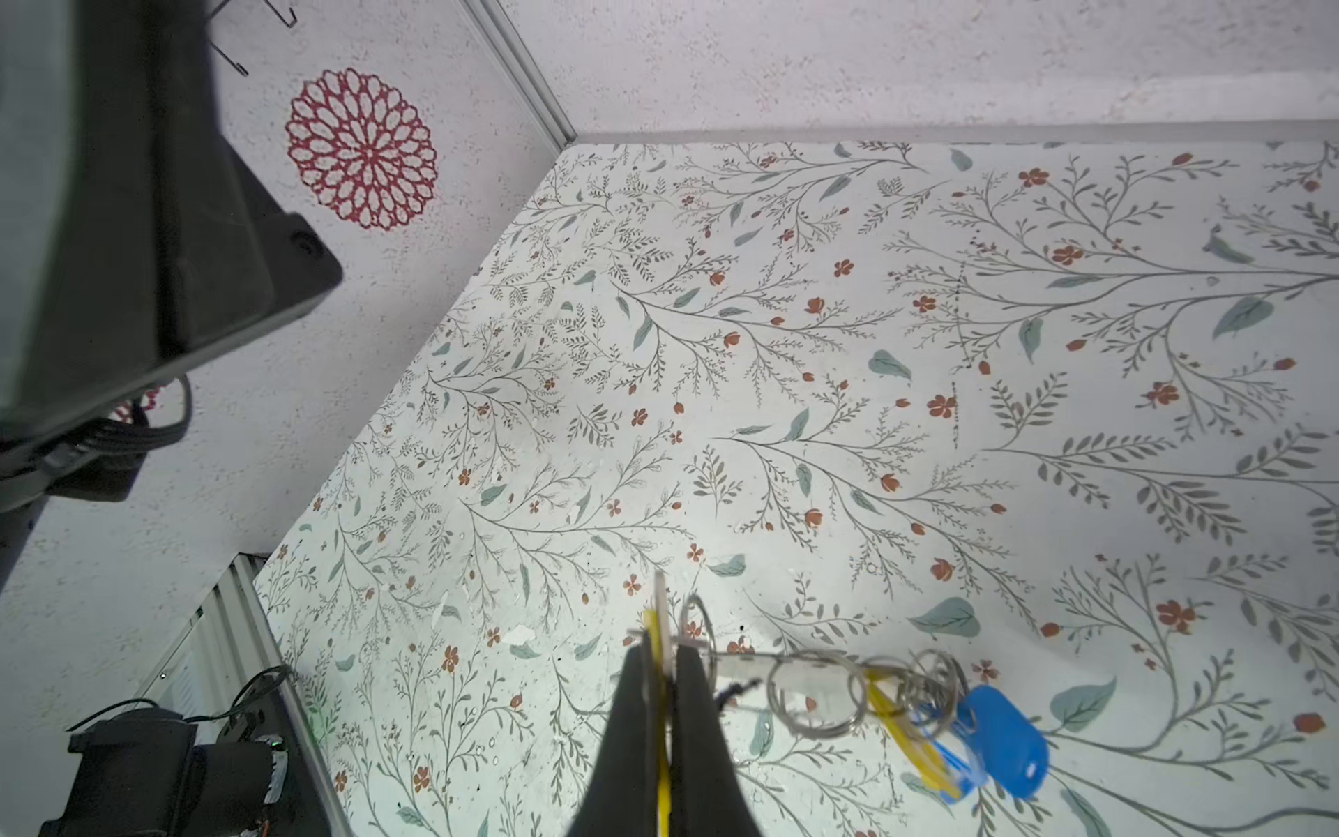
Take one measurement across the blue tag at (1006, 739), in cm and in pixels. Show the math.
True span ≈ 2.9 cm
Edge pixels: (981, 763), (1027, 719)
Apparent span = √((1027 - 981)² + (763 - 719)²) = 64 px
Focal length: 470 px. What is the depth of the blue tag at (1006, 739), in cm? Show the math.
Distance = focal length × true span / apparent span = 470 × 2.9 / 64 = 21.3 cm
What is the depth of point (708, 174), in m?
0.536
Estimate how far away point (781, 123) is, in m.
0.537
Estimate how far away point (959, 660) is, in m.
0.251
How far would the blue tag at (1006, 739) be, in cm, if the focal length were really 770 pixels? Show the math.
Distance = focal length × true span / apparent span = 770 × 2.9 / 64 = 34.9 cm
